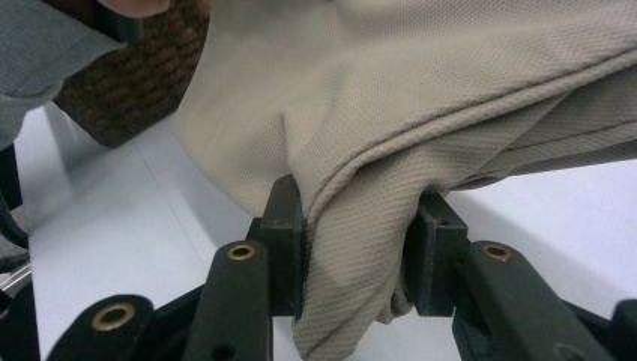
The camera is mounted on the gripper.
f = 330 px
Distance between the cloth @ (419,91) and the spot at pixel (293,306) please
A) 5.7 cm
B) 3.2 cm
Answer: A
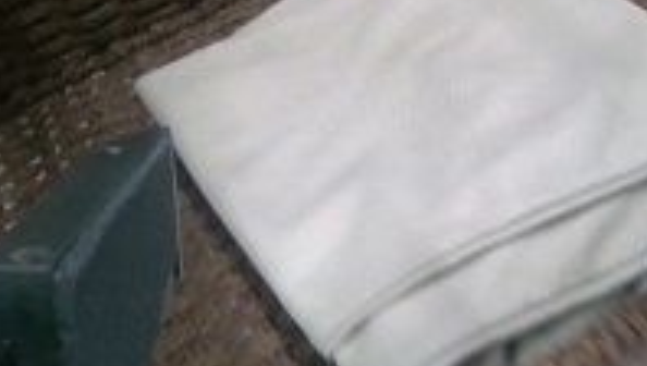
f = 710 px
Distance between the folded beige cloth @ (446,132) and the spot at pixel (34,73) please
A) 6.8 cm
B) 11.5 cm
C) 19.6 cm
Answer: C
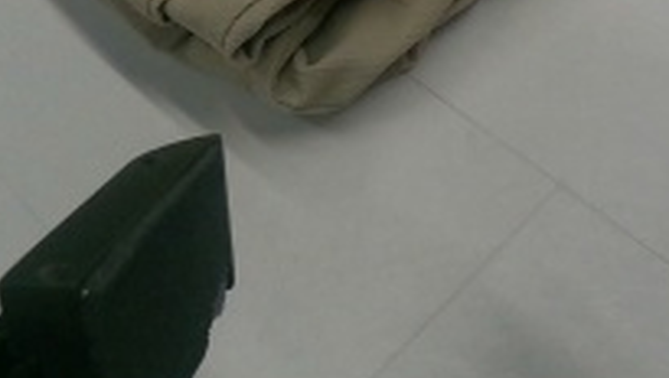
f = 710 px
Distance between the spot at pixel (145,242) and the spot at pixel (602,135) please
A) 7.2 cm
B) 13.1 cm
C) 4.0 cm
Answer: B
